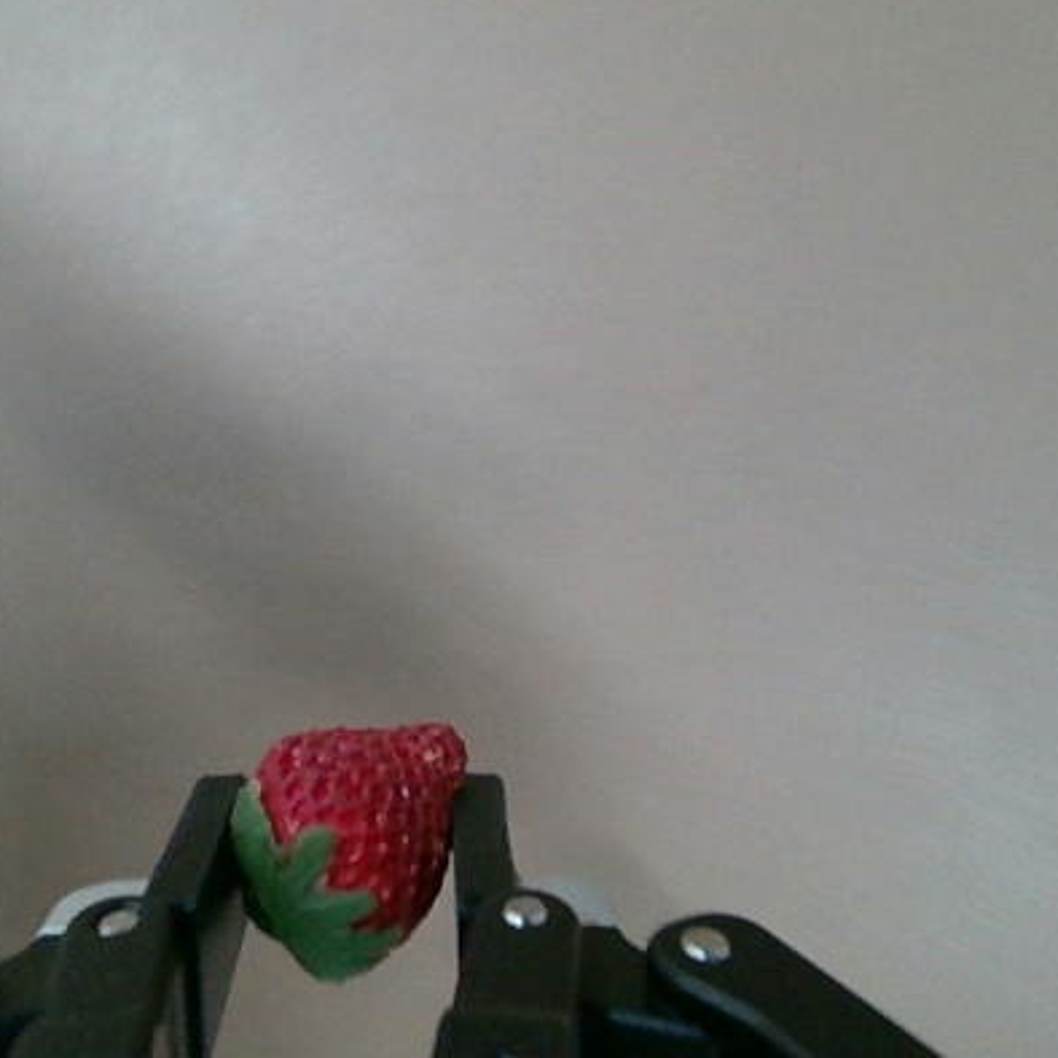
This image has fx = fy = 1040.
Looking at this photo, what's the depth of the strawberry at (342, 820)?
13.5 cm
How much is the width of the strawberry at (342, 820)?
2.8 cm
